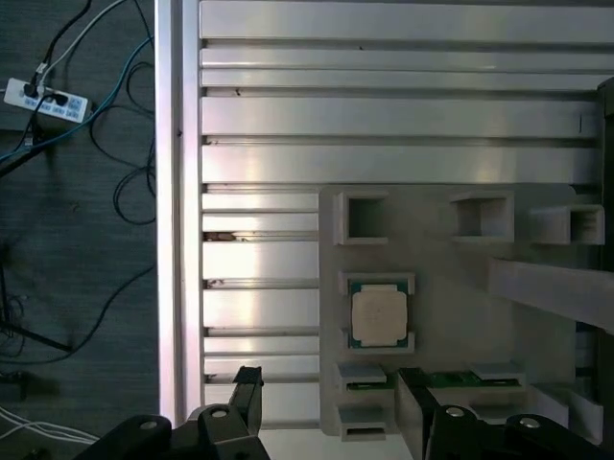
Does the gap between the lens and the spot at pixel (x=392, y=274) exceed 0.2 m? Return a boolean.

True

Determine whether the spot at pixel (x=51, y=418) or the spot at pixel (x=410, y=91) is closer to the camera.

spot at pixel (x=410, y=91)

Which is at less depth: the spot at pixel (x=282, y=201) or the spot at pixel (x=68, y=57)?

spot at pixel (x=282, y=201)

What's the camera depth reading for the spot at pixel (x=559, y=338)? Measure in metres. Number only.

0.318

